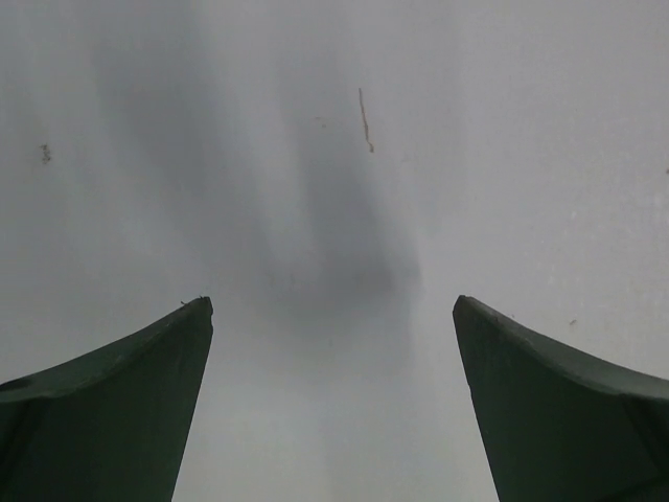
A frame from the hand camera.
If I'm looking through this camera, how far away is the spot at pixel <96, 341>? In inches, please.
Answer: Around 7.8 in.
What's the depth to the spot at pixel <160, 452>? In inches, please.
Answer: Around 4.1 in.
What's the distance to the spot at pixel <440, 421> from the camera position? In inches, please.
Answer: Around 7.6 in.
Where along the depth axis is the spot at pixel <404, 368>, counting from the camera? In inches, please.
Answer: Around 7.4 in.
